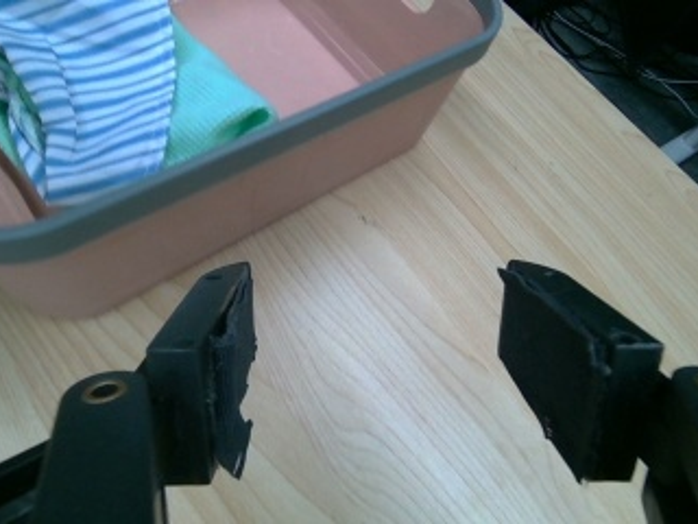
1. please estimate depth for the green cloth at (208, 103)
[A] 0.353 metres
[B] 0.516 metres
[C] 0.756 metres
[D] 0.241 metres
[D]
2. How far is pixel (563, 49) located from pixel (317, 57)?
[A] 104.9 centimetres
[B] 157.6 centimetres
[B]
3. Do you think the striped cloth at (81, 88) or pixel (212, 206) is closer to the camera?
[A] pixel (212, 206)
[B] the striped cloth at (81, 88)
[A]
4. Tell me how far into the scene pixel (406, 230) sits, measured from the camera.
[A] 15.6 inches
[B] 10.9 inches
[B]
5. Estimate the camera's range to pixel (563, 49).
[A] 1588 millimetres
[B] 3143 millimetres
[A]
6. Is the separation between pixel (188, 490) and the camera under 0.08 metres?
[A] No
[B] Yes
[A]
